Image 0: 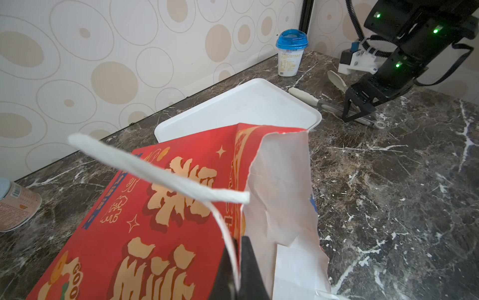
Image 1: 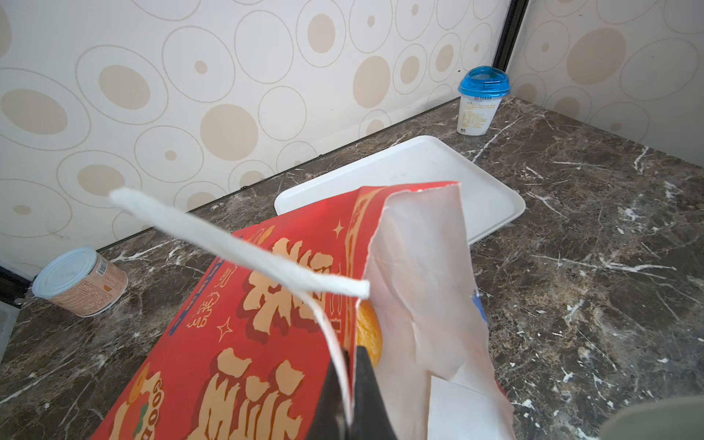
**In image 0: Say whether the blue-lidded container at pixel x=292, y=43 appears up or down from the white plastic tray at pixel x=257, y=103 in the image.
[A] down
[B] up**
[B] up

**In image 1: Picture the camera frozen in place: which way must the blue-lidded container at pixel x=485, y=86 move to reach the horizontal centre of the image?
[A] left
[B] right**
[A] left

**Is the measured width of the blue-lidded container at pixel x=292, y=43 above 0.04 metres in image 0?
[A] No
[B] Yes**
[B] Yes

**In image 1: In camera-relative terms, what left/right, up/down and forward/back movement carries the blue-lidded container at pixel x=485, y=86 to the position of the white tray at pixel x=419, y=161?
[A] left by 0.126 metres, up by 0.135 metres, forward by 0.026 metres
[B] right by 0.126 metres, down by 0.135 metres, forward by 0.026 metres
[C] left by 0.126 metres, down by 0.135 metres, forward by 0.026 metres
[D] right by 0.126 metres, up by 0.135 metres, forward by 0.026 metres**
[C] left by 0.126 metres, down by 0.135 metres, forward by 0.026 metres

